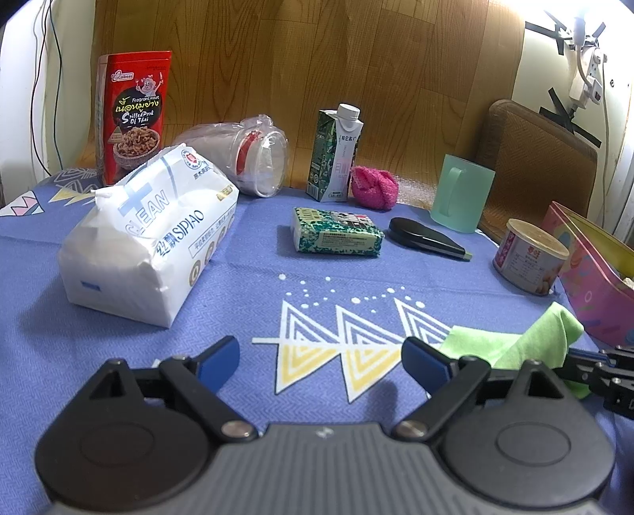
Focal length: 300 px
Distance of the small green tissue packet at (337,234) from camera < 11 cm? No
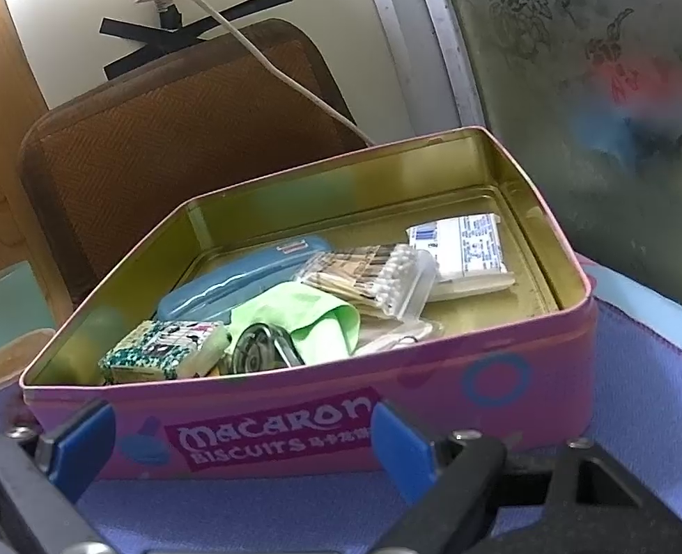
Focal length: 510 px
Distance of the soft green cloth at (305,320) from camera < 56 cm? Yes
